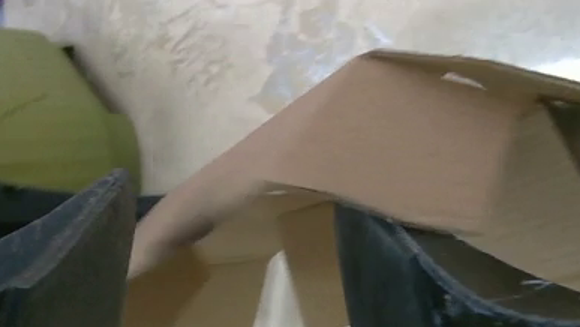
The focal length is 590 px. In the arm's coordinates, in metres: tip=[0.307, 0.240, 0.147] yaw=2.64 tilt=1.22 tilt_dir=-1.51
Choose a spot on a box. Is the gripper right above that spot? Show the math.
Box: at (565, 177)
Where the gripper would land: (504, 166)
Offset right in the picture ≈ 0.020 m
Offset up in the picture ≈ -0.004 m
Picture right, in the arm's axes = (cos(yaw), sin(yaw)) = (cos(2.64), sin(2.64)) = (-0.877, 0.481)
Picture up, in the arm's axes = (-sin(yaw), cos(yaw)) = (-0.481, -0.877)
Move = offset right × picture right + offset up × picture up = 0.020 × (-0.877, 0.481) + (-0.004) × (-0.481, -0.877) = (-0.016, 0.013) m
Goal = tip + move = (0.307, 0.240) + (-0.016, 0.013) = (0.291, 0.253) m
Length of the move = √((-0.016)² + 0.013²) = 0.021 m
Lined up (within 0.02 m)? 0.021 ≥ 0.02, so no
